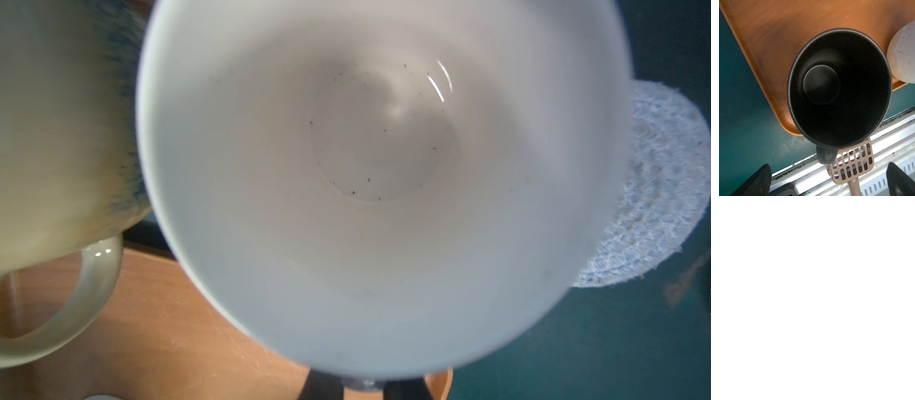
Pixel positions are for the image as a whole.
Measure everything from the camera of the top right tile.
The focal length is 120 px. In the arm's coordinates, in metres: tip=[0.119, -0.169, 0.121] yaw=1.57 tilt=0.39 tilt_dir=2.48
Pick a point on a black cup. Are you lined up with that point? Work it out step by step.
Black cup: at (839, 88)
Where the gripper would land: (825, 148)
Error right in the picture ≈ 0.042 m
Error up in the picture ≈ 0.040 m
Picture right, in the arm's axes = (cos(yaw), sin(yaw)) = (cos(1.57), sin(1.57)) = (0.001, 1.000)
Picture up, in the arm's axes = (-sin(yaw), cos(yaw)) = (-1.000, 0.001)
Move = error right * picture right + error up * picture up = 0.042 * (0.001, 1.000) + 0.040 * (-1.000, 0.001) = (-0.040, 0.042) m
New position = tip + move = (0.119, -0.169) + (-0.040, 0.042) = (0.079, -0.127) m
Length of the move = sqrt((-0.040)^2 + 0.042^2) = 0.058 m
Lined up (within 0.02 m)? 0.058 >= 0.02, so no
